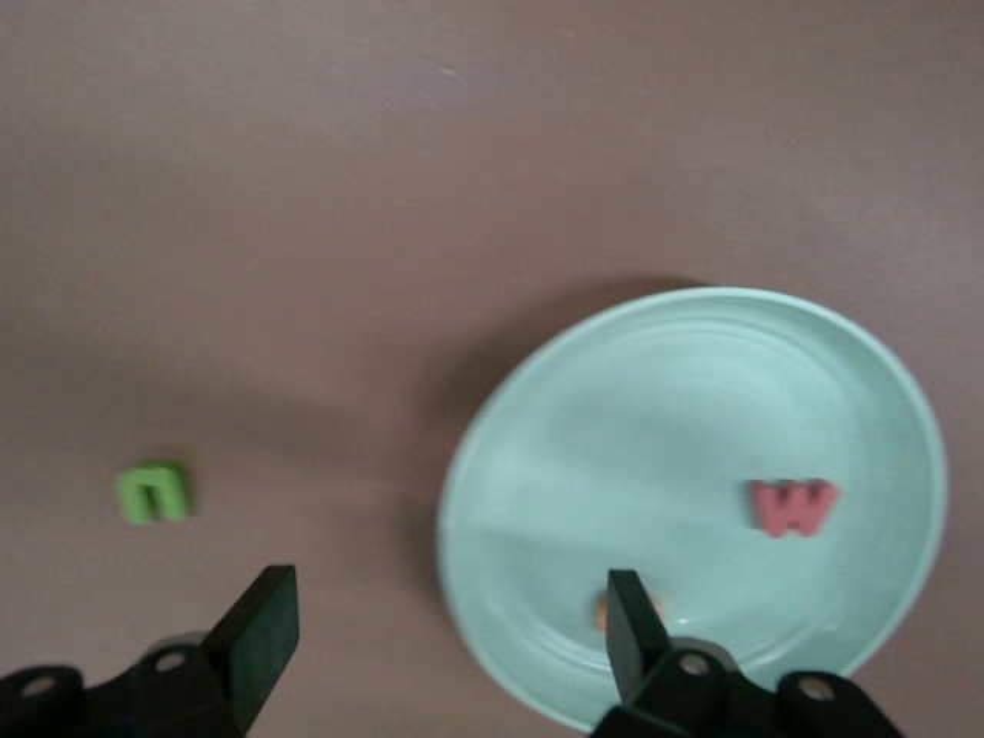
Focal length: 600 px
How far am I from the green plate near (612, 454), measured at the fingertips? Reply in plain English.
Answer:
The gap is 10.0 centimeters.
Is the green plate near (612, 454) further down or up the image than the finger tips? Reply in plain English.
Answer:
In the image, the green plate near (612, 454) appears further up.
